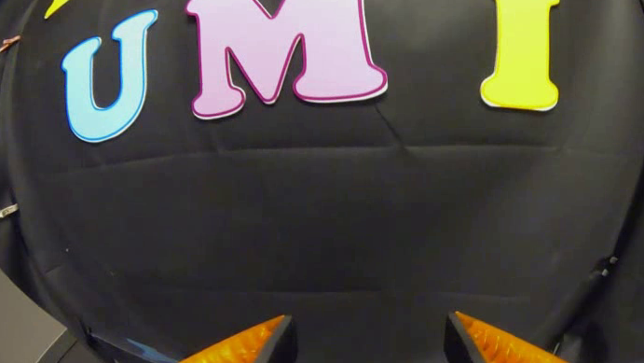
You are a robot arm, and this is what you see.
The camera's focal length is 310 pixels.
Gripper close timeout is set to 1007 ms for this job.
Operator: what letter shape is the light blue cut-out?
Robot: a letter U
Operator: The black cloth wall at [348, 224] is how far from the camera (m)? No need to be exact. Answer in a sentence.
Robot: Relative to the camera, the black cloth wall at [348, 224] sits at a depth of 0.55 m.
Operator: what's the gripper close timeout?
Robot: The gripper close timeout is 1007 ms.
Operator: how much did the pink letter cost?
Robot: can't tell from a photo
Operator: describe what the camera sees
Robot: Colourful cut-out letters are fixed to a creased black sheet, with two orange and black gripper fingers at the bottom edge.
